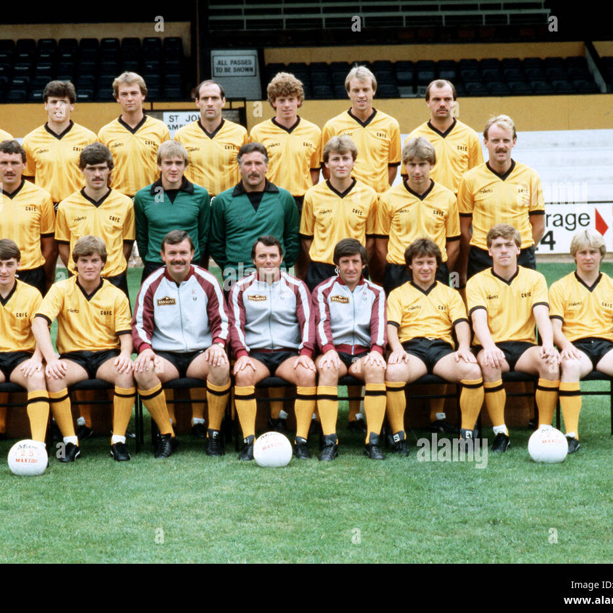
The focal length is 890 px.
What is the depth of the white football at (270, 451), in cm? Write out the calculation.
Edge pixels: (253, 449), (292, 449)
Actual span ≈ 21.3 cm
Apparent span = 292 - 253 = 39 px
Depth = focal length · actual span / apparent span = 890 · 21.3 / 39 = 486.1 cm
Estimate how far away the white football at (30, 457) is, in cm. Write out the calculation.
Edge pixels: (7, 458), (48, 458)
Actual span ≈ 21.7 cm
Apparent span = 48 - 7 = 41 px
Depth = focal length · actual span / apparent span = 890 · 21.7 / 41 = 471.0 cm
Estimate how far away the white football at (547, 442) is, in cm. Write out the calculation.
Edge pixels: (527, 444), (567, 444)
Actual span ≈ 21.5 cm
Apparent span = 567 - 527 = 40 px
Depth = focal length · actual span / apparent span = 890 · 21.5 / 40 = 478.4 cm
